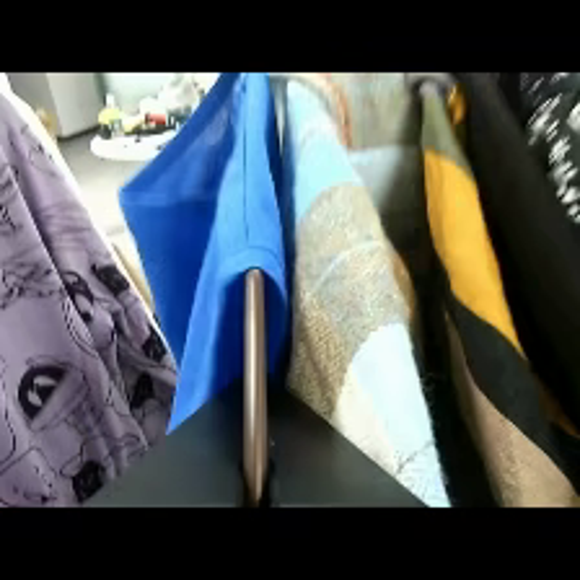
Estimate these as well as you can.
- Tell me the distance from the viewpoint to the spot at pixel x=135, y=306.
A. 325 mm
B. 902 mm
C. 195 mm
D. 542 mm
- B
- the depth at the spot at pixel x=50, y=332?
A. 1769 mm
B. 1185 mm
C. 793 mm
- C
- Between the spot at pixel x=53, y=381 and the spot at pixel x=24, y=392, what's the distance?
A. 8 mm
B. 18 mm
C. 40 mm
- C
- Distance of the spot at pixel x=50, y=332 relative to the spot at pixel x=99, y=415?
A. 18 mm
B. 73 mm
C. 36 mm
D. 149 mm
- D
